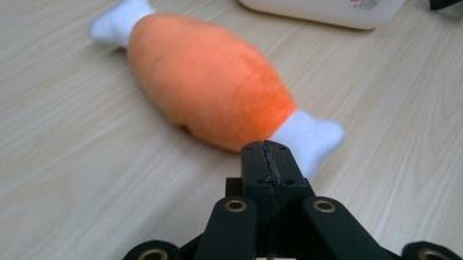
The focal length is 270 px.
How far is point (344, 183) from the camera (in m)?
0.183
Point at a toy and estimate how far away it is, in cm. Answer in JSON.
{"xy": [210, 82], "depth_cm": 14.9}
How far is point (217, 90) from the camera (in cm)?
14.9
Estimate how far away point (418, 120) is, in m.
0.222
